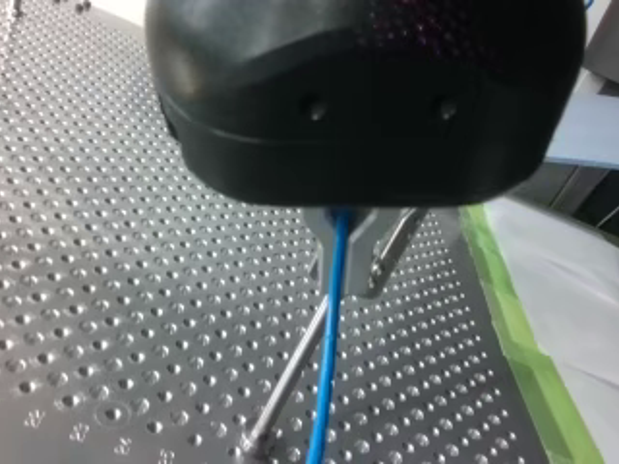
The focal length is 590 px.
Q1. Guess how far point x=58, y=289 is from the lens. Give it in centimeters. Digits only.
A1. 32.6

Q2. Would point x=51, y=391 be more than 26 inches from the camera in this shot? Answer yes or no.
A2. no

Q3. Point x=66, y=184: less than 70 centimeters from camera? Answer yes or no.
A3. yes

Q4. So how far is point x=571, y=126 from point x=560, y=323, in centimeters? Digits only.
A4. 51.5

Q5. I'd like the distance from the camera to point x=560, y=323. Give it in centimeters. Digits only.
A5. 57.0

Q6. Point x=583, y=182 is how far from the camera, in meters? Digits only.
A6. 1.372

